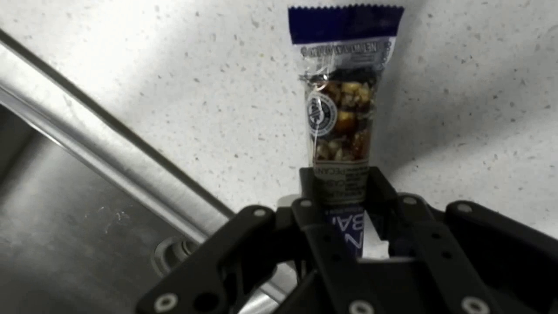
Operator: the depth at the wrapped nut bar at (342, 117)?
A: 38.0 cm
B: 62.8 cm
C: 23.0 cm
D: 14.0 cm
Robot: D
Operator: the depth at the spot at (164, 102)?
A: 12.8 cm
B: 5.6 cm
C: 8.4 cm
D: 19.4 cm
Robot: D
Operator: the depth at the spot at (68, 44)?
A: 18.1 cm
B: 25.7 cm
Robot: A
Operator: the depth at the spot at (93, 77)?
A: 9.2 cm
B: 19.0 cm
Robot: B
Operator: the depth at the spot at (375, 73)?
A: 26.2 cm
B: 51.0 cm
C: 13.5 cm
D: 6.9 cm
Robot: C
